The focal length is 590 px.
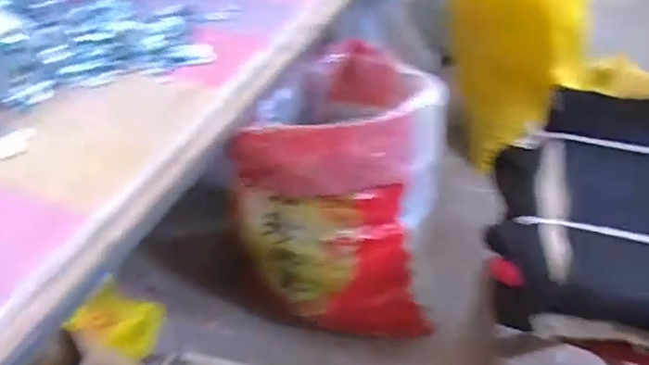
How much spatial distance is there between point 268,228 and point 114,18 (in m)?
0.34

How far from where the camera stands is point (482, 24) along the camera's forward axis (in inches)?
40.94

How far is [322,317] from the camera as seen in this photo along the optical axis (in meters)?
1.00

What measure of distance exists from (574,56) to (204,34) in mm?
735

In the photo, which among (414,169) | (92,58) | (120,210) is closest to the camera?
(120,210)

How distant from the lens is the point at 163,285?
993mm

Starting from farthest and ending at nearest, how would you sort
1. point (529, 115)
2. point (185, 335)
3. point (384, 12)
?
point (384, 12) > point (529, 115) > point (185, 335)

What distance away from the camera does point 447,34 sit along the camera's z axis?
4.434ft

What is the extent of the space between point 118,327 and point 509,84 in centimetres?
76.9

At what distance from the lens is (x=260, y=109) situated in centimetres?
87.5

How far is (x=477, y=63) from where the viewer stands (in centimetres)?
107.4

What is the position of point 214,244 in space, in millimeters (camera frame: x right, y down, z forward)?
(-194, 109, 1045)

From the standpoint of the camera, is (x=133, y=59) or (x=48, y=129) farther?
(x=133, y=59)

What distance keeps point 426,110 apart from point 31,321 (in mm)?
519

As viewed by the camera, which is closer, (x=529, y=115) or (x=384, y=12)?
(x=529, y=115)

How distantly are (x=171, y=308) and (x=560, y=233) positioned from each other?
0.62 metres

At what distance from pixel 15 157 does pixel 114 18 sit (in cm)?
23.5

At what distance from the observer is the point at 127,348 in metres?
0.89

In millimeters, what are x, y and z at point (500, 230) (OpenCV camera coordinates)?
(214, 58, 720)

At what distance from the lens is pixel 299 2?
764mm

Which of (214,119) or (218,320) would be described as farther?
(218,320)

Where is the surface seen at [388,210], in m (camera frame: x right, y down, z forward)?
(0.089, 0.039, 0.819)

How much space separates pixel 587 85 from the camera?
1240mm
